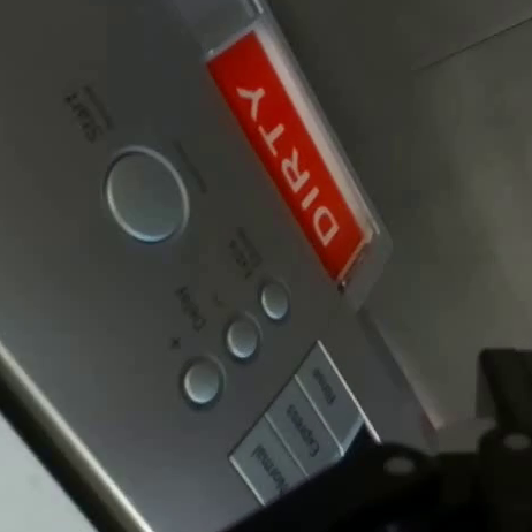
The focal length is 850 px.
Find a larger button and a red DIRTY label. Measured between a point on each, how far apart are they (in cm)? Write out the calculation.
Larger button: pixel (147, 203), depth: about 19.1 cm
Red DIRTY label: pixel (244, 74), depth: about 24.5 cm
Difference in the image plane: about 4.6 cm
Depth difference = 24.5 - 19.1 = 5.4 cm
Straight-line distance = sqrt(difference in the image plane^2 + depth difference^2) = sqrt(4.6^2 + 5.4^2) = 7.1 cm
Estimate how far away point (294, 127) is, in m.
0.262
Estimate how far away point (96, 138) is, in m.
0.184
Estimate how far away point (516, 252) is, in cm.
98.1
